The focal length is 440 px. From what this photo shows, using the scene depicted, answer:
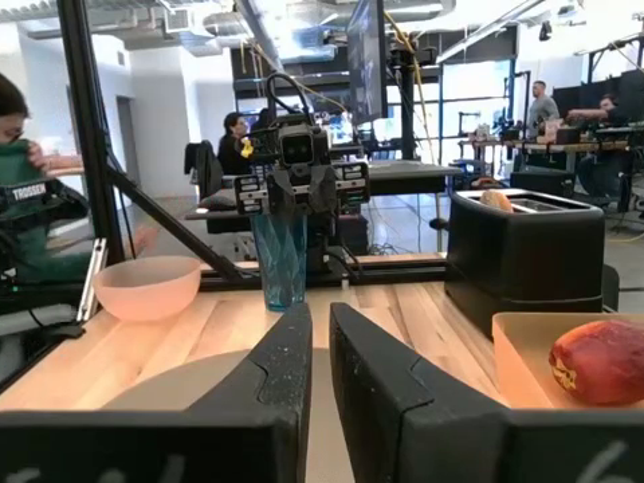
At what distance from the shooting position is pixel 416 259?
2.789ft

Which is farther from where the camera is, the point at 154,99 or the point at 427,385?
the point at 154,99

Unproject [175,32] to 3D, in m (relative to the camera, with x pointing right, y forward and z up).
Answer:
(-1.751, 5.027, 2.484)

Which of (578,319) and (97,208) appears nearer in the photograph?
(578,319)

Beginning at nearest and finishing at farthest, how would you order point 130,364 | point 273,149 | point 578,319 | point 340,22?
point 578,319 < point 130,364 < point 273,149 < point 340,22

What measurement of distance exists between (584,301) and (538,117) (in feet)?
17.051

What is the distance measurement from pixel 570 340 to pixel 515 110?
5.716 m

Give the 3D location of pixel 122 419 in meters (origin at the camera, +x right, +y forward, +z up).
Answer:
(-0.016, 0.033, -0.014)

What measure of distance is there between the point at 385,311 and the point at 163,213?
40.5 cm

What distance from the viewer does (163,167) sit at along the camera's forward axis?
523.8cm

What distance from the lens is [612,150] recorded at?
14.377ft

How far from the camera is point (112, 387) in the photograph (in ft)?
1.520

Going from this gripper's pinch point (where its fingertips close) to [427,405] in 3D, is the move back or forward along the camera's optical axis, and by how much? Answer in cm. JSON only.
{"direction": "back", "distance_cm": 4.9}

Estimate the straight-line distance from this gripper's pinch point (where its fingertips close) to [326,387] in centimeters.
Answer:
36.8

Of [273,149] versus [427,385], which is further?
[273,149]

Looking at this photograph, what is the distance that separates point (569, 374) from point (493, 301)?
6.25 inches

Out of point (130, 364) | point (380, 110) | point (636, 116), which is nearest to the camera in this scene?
point (130, 364)

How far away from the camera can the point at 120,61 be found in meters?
5.051

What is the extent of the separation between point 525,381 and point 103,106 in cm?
73.1

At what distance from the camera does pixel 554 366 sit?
1.358ft

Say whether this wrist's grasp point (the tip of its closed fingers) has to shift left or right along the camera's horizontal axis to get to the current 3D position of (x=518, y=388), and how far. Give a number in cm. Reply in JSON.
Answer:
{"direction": "right", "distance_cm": 17.8}

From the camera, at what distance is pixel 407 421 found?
0.063m

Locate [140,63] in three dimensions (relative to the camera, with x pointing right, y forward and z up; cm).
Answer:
(-221.8, 511.2, 217.0)

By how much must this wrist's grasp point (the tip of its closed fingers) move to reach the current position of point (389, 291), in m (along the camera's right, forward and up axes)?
(0.110, 0.626, -0.064)

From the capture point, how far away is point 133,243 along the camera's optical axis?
80.2cm

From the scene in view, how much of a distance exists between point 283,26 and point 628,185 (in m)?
3.875

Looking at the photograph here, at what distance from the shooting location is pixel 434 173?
120.9cm
